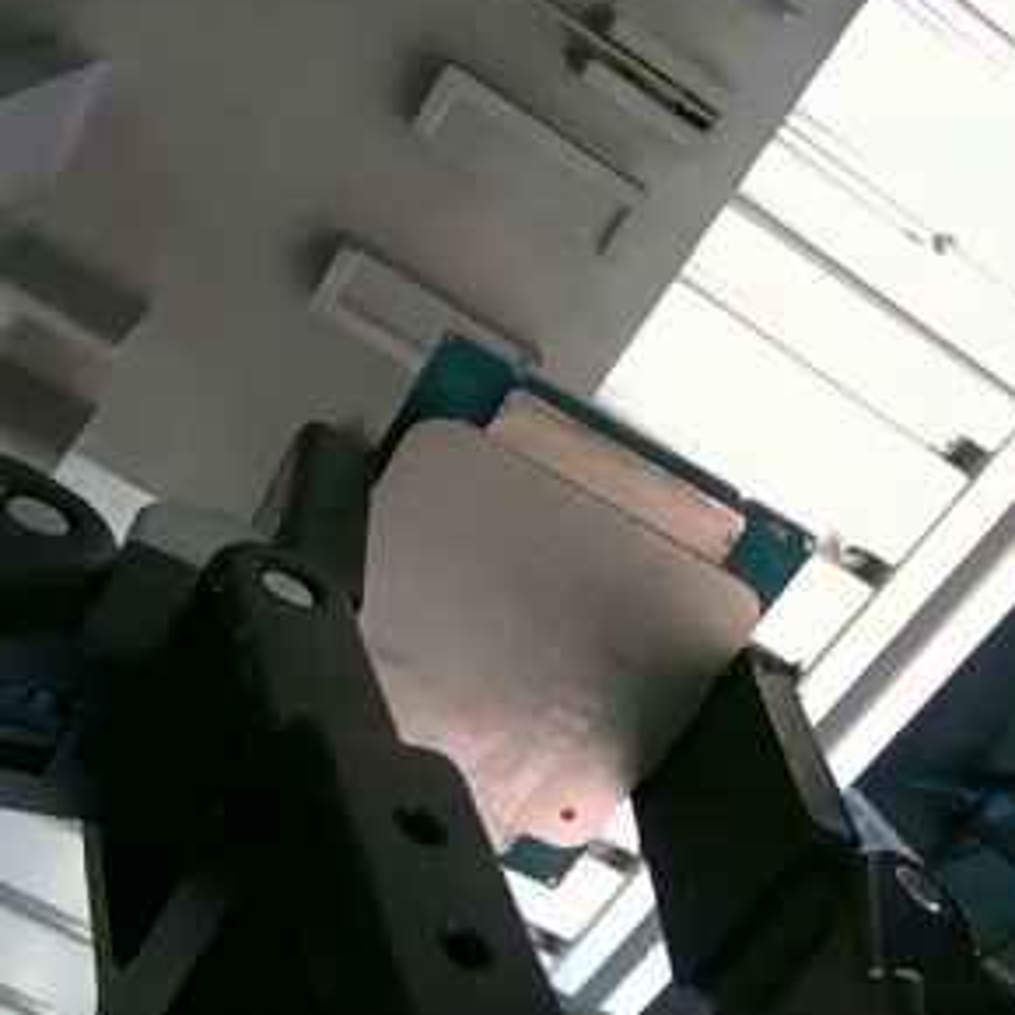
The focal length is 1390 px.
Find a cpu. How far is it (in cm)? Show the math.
Pixel: (586, 624)
Opposite edges: (372, 498), (681, 727)
Apparent size = sqrt((681 - 372)^2 + (727 - 498)^2) = 385 px
True size: about 4.2 cm
Depth = focal length * true size / apparent size = 1390 * 4.2 / 385 = 15.2 cm
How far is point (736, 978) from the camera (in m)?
0.127
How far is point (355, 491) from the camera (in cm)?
13.4
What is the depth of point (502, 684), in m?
0.146
